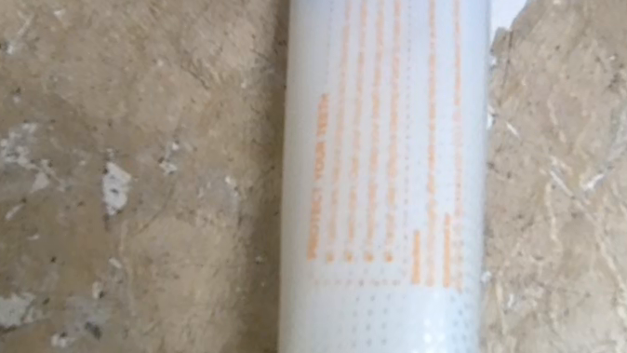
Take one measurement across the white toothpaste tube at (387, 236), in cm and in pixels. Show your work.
Real span ≈ 3.2 cm
Opposite edges: (281, 232), (483, 240)
Apparent span = √((483 − 281)² + (240 − 232)²) = 202 px
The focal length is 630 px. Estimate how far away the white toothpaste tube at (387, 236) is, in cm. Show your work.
Depth = focal length × real span / apparent span = 630 × 3.2 / 202 = 10.0 cm
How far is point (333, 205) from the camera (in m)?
0.096
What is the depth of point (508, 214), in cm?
12.3
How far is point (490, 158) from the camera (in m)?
0.126
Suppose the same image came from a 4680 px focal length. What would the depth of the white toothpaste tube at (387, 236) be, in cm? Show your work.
Depth = focal length × real span / apparent span = 4680 × 3.2 / 202 = 74.1 cm
